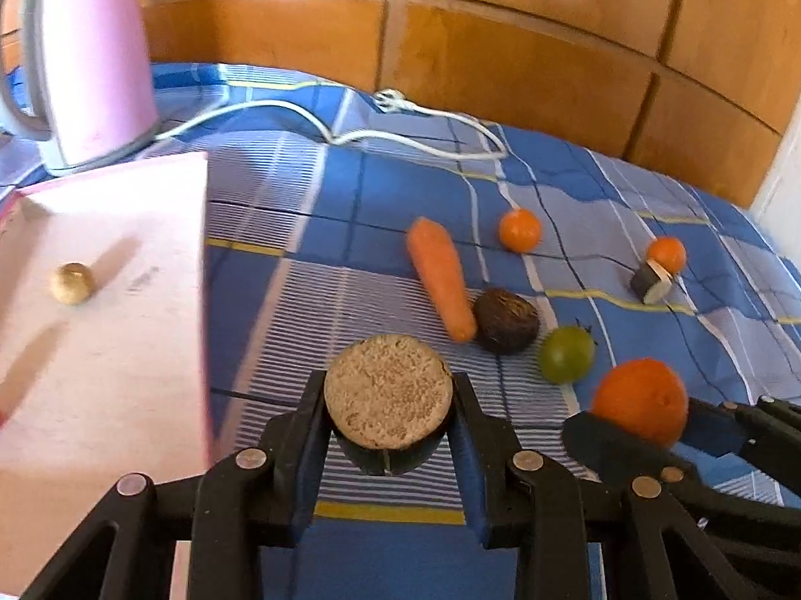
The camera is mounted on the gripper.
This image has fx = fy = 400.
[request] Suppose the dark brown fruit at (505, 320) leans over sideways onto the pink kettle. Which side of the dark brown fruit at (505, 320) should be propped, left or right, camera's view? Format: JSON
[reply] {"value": "left"}
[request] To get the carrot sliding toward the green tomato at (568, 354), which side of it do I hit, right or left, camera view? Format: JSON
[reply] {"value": "left"}
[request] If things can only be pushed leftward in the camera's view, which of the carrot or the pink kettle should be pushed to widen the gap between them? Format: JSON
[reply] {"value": "the pink kettle"}
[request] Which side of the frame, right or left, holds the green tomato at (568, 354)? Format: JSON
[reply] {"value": "right"}
